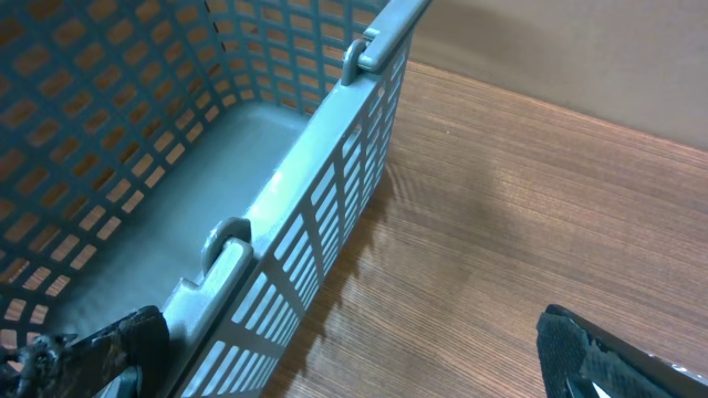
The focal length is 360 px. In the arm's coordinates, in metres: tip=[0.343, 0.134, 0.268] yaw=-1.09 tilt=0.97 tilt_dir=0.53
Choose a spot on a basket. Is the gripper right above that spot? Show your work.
Basket: pixel (197, 126)
Going straight down, the gripper lands at: (372, 379)
Error right in the image ≈ -0.220 m
Error up in the image ≈ 0.285 m
Image right, in the arm's axes = (cos(yaw), sin(yaw)) = (cos(-1.09), sin(-1.09)) = (0.462, -0.887)
Image up, in the arm's axes = (-sin(yaw), cos(yaw)) = (0.887, 0.462)
Move = error right * image right + error up * image up = -0.220 * (0.462, -0.887) + 0.285 * (0.887, 0.462) = (0.151, 0.327) m
Goal = tip + move = (0.343, 0.134) + (0.151, 0.327) = (0.494, 0.461) m
Length of the move = sqrt(0.151^2 + 0.327^2) = 0.360 m
Lined up (within 0.02 m)? 0.360 >= 0.02, so no
